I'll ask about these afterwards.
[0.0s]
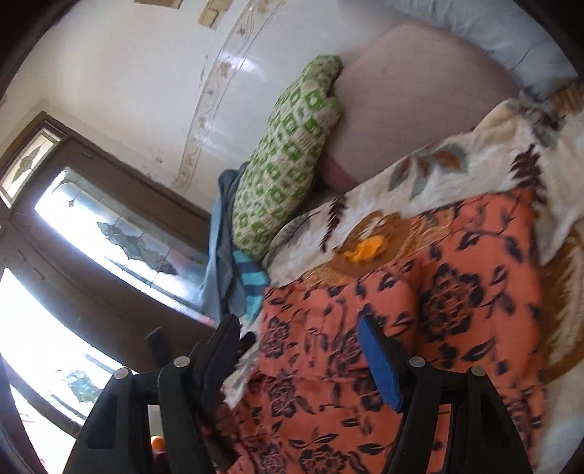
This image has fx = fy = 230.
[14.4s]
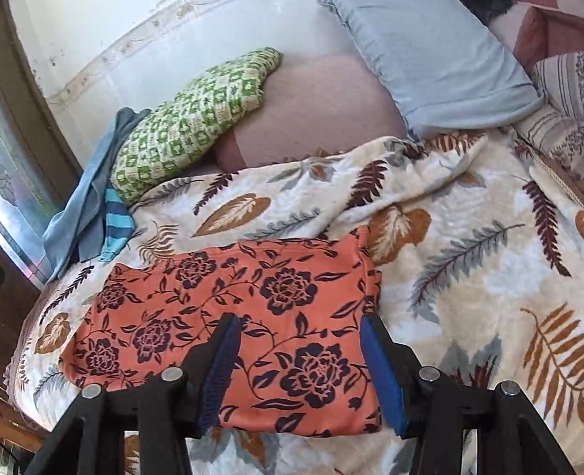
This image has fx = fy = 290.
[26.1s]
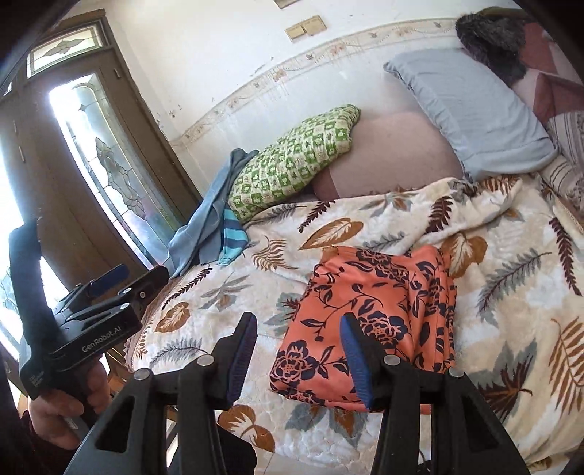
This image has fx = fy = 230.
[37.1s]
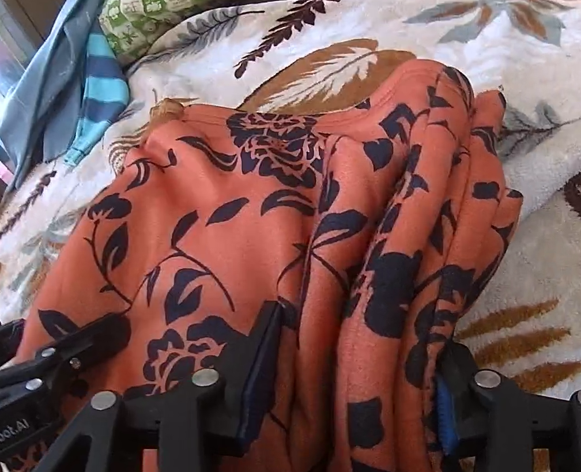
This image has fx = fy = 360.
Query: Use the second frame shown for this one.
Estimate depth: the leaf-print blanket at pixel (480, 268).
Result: 29.2 centimetres
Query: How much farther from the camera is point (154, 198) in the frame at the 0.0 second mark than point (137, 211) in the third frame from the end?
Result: 41.1 centimetres
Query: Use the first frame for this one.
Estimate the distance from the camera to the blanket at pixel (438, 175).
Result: 28.0 centimetres
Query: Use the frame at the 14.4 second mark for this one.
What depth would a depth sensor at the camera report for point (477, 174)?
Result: 41.2 centimetres
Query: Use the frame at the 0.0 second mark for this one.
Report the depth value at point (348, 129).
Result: 40.6 centimetres
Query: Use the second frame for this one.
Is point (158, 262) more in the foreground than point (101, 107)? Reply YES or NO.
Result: YES
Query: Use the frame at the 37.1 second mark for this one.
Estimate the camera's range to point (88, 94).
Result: 42.8 centimetres
